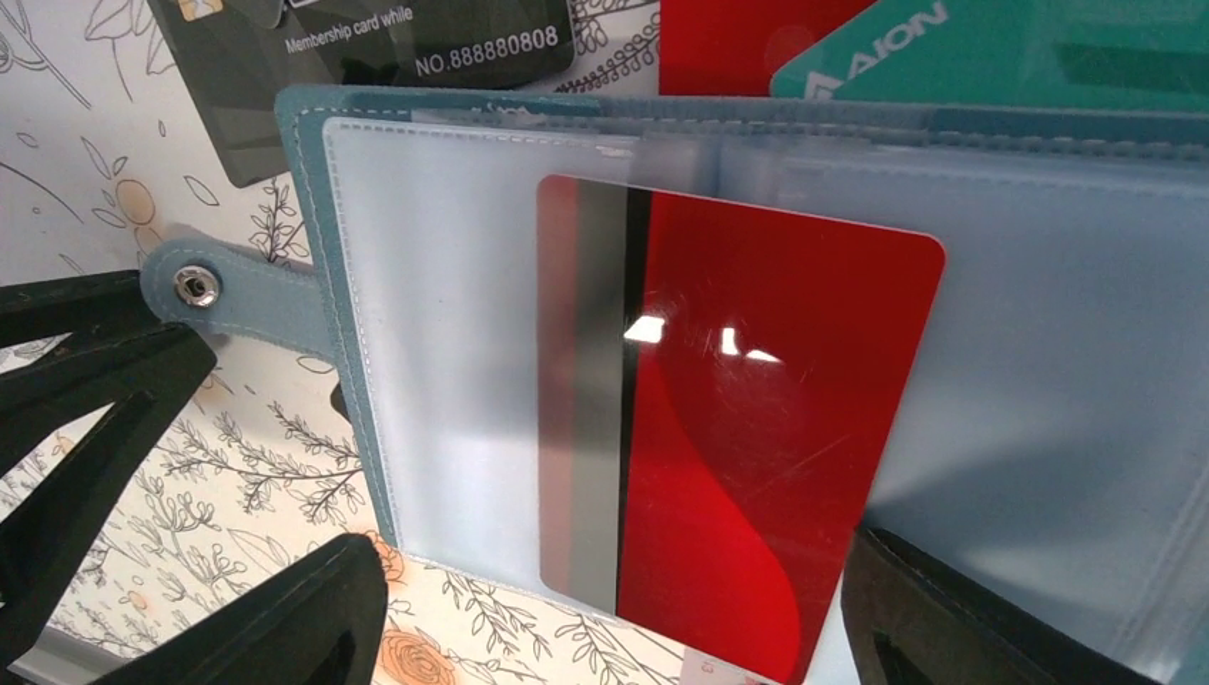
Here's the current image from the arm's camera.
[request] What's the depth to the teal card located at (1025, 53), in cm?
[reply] approx. 6.8 centimetres
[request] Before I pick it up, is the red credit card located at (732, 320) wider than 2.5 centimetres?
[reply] yes
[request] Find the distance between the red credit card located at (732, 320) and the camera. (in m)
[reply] approx. 0.084 metres
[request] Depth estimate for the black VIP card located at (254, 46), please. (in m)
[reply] approx. 0.114 metres
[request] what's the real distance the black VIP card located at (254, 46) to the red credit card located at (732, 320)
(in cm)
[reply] approx. 10.3 centimetres
